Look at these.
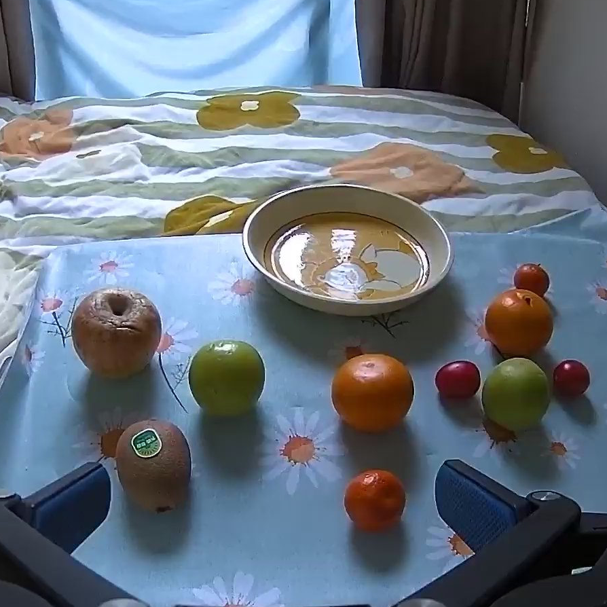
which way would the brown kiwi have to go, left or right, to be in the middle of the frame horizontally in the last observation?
right
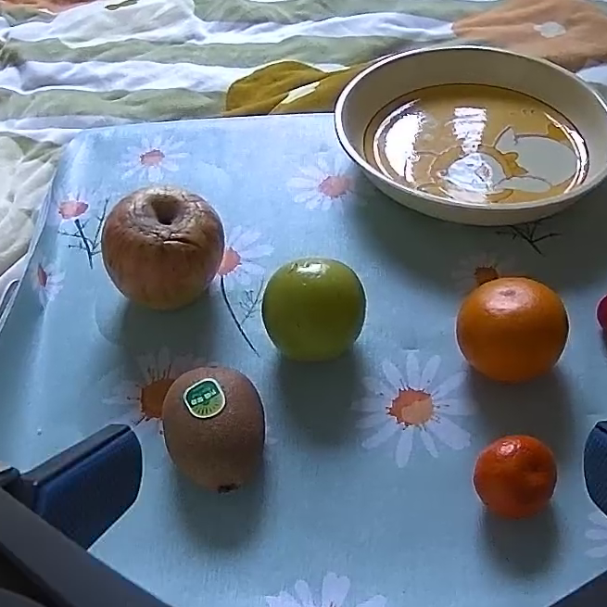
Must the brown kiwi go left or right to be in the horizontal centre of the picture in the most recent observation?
right
